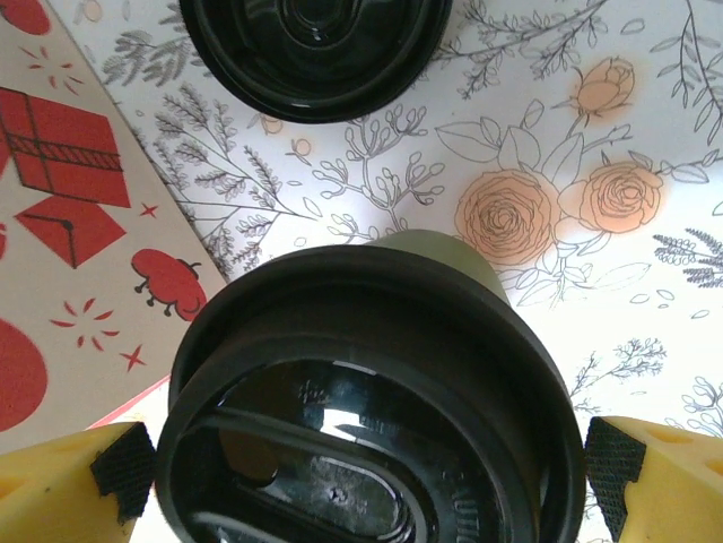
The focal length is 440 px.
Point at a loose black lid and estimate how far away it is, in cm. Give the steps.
Pixel: (316, 45)
Edges: (203, 62), (428, 62)
Apparent size = 428 - 203 = 225 px
Actual size ≈ 7.6 cm
Distance = focal length * actual size / apparent size = 440 * 7.6 / 225 = 14.9 cm
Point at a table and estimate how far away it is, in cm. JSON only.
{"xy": [633, 225], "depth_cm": 16.4}
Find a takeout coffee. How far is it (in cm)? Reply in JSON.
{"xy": [374, 395], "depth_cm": 8.3}
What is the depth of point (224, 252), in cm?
21.4
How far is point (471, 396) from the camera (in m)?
0.076
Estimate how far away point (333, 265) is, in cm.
9.1
